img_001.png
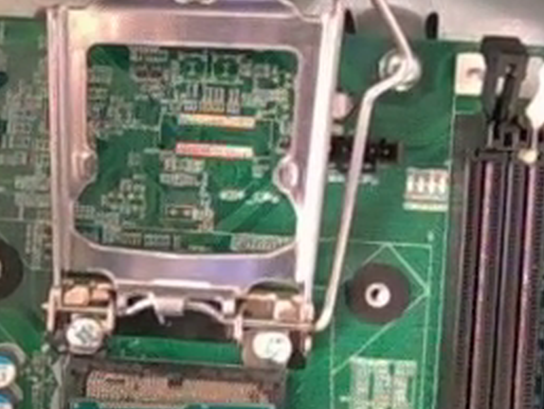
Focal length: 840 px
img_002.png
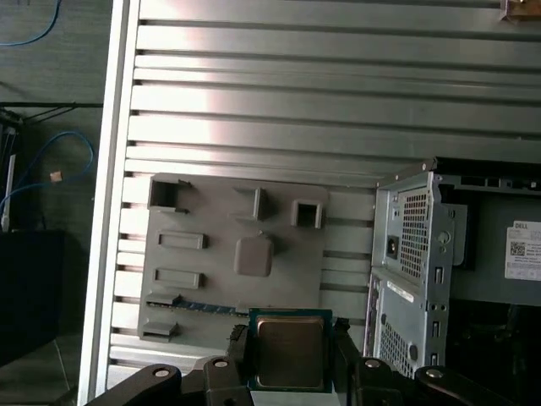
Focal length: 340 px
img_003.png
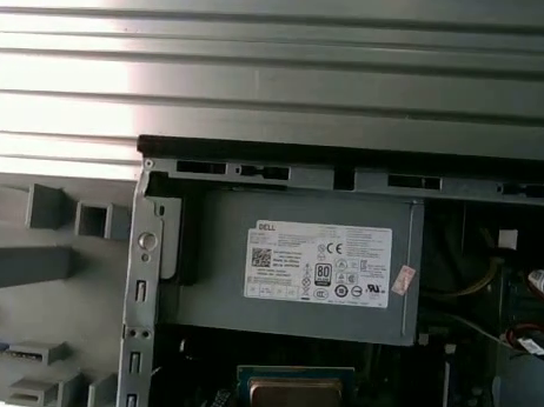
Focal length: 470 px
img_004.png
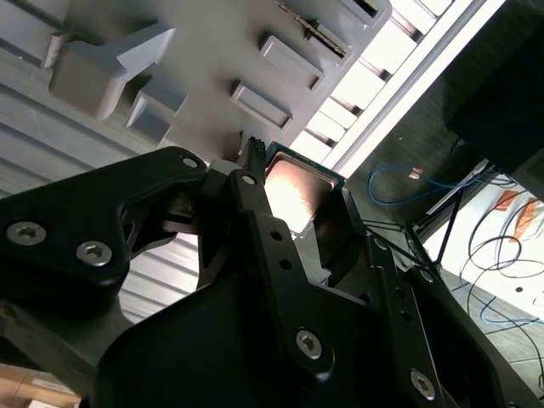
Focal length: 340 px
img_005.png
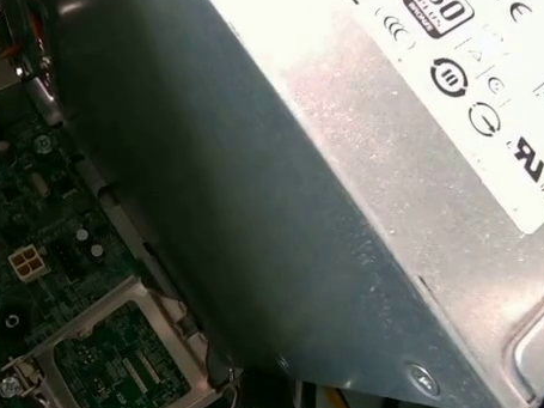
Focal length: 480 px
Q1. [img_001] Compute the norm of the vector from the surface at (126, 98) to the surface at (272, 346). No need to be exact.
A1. 55 mm

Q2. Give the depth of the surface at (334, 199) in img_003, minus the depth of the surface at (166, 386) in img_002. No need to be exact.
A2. 158 mm

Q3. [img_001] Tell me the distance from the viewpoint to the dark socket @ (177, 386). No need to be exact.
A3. 161 mm

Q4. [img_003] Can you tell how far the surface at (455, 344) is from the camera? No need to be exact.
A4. 371 mm

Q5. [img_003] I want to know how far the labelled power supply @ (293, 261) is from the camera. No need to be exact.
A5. 254 mm

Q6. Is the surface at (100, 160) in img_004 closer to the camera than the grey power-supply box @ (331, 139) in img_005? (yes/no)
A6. no

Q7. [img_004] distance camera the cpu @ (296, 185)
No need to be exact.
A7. 151 mm

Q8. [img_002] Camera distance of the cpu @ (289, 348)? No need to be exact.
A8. 148 mm

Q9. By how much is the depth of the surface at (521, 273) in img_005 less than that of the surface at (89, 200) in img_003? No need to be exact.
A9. 352 mm

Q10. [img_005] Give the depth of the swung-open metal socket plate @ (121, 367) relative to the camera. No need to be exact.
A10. 178 mm

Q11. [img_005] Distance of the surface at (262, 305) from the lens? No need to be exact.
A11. 120 mm

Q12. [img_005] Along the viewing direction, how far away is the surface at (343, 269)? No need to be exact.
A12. 76 mm

